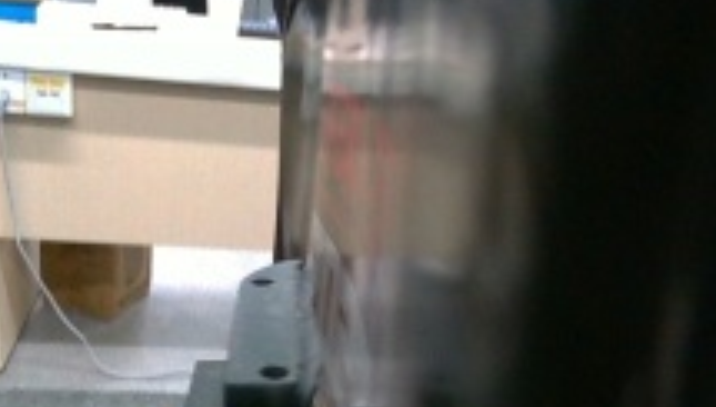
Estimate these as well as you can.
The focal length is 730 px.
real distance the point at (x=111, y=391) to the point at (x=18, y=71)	2.3 feet
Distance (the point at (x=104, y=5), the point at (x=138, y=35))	1.0 feet
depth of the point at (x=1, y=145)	4.5 feet
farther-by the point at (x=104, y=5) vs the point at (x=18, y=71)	1.1 feet
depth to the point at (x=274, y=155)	4.9 feet
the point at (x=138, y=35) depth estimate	4.8 feet
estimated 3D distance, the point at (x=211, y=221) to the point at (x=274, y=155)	0.6 feet
